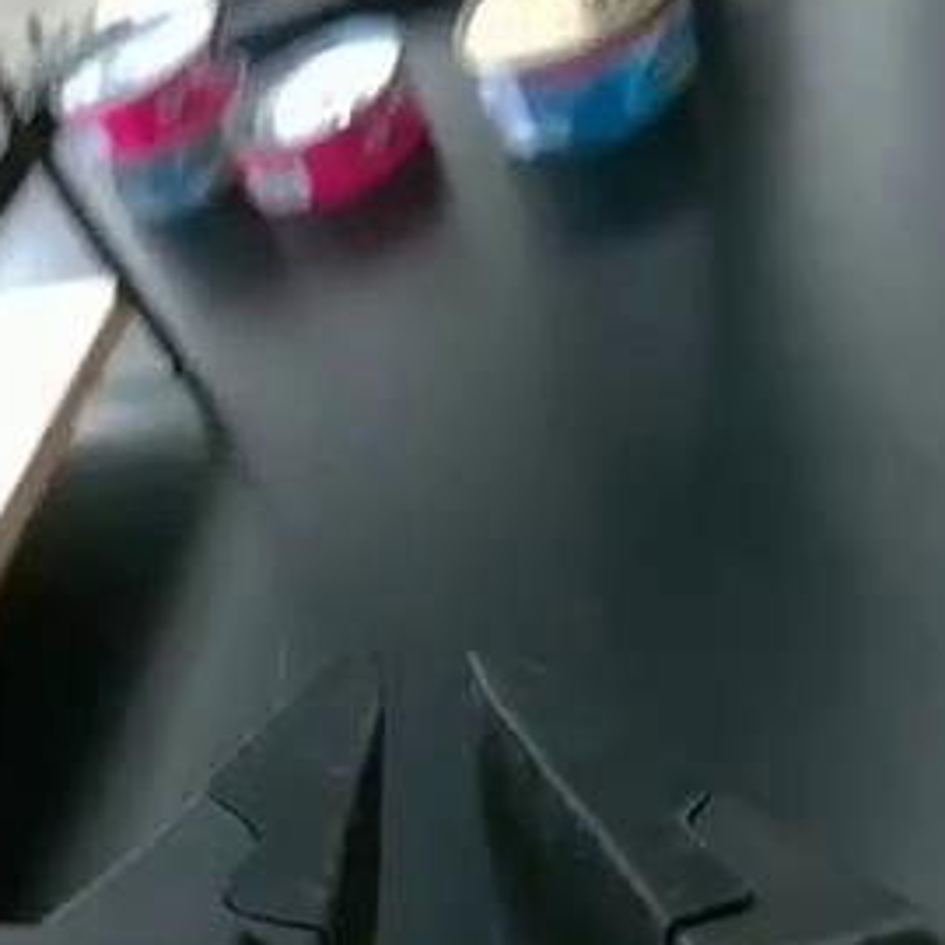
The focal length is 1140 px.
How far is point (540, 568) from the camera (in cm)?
30.6
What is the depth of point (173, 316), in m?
0.482
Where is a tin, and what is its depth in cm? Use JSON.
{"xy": [575, 29], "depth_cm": 41.6}
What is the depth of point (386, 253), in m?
0.443
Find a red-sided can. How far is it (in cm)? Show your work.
Location: (148, 92)
Opposite edges: (62, 115), (224, 61)
Size in the image = sqrt((224 - 62)^2 + (115 - 61)^2) = 171 px
Physical size ≈ 7.8 cm
Distance from the camera = focal length * physical size / size in the image = 1140 * 7.8 / 171 = 52.0 cm
